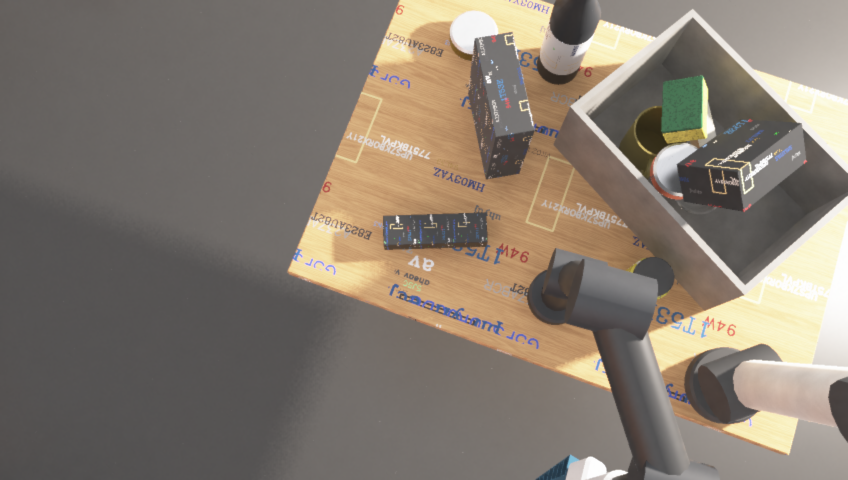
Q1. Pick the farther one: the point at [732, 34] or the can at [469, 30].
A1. the point at [732, 34]

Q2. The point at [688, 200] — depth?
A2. 1.16 m

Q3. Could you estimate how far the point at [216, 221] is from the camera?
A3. 2.10 m

